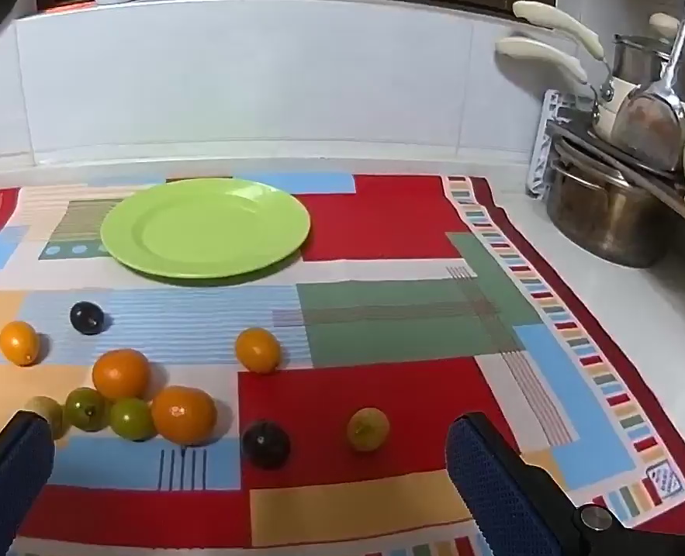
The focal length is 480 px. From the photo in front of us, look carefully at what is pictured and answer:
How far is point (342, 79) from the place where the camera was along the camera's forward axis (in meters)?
0.57

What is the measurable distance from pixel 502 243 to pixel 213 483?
0.43 meters

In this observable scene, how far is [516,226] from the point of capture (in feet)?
1.95

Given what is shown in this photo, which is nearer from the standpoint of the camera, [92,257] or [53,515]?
[53,515]

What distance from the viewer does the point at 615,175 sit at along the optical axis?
49.4 centimetres

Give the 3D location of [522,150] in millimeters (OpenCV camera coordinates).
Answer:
(280, -189, 676)

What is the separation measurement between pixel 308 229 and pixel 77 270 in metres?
0.23

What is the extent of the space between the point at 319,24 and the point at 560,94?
1.140ft

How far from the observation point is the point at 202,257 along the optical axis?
1.474ft

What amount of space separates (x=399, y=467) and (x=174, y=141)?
1.564ft

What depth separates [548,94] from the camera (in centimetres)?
59.6

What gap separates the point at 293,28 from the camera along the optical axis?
20.37 inches

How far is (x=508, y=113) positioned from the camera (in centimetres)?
63.7

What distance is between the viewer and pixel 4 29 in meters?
0.42

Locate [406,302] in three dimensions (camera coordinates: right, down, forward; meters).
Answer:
(0.059, 0.022, 0.430)

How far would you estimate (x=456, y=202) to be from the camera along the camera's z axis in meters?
0.61

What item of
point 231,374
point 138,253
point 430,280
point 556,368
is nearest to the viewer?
point 231,374

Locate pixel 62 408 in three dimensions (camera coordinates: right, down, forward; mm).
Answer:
(-186, 91, 274)

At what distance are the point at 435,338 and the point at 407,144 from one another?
0.34 m

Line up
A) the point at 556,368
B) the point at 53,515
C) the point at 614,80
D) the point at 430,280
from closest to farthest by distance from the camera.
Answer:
the point at 53,515 < the point at 556,368 < the point at 430,280 < the point at 614,80

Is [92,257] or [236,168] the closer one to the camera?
[92,257]

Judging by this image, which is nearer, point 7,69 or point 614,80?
point 7,69

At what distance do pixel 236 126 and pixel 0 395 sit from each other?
42.7 cm
